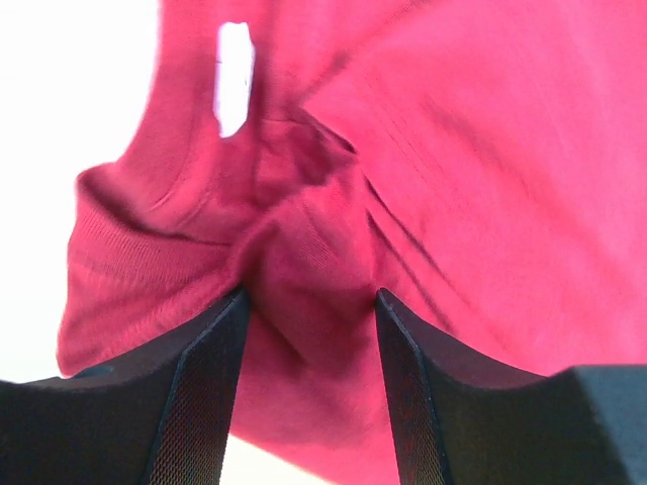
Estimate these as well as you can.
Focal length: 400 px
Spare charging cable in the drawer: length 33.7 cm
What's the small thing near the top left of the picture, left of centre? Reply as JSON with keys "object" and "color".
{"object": "label or tag", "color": "white"}
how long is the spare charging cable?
33.7 cm
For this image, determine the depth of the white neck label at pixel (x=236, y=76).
12.7 cm
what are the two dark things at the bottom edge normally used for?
They're gripper fingers, used for grasping and holding objects.
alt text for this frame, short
Gripper closing on crumpled red fabric
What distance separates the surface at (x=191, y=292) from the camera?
13.8 cm
